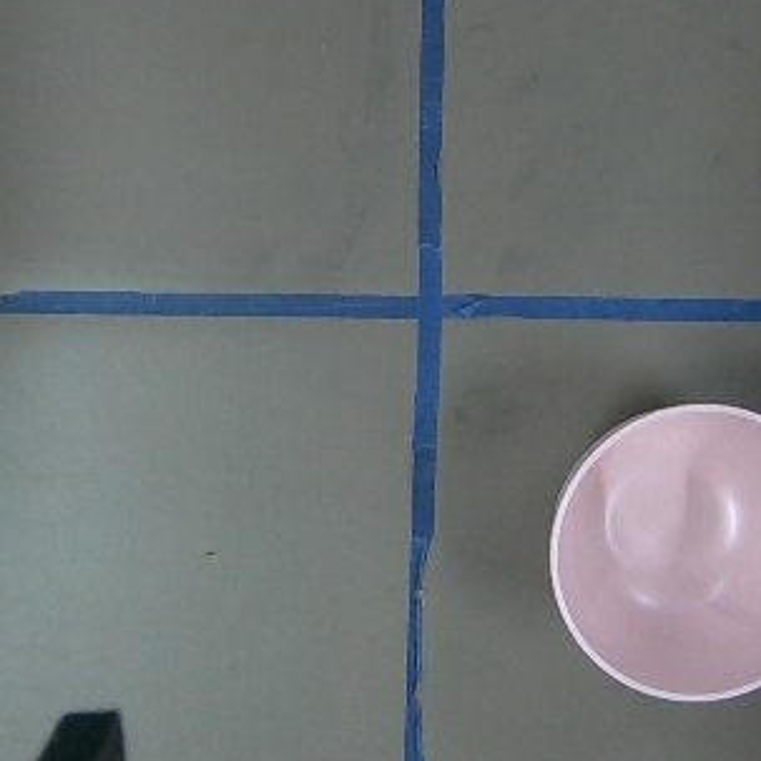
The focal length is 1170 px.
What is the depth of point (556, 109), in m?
0.49
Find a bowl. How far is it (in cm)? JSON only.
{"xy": [701, 536], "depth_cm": 50.9}
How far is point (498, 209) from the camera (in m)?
0.50
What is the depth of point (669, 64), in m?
0.49
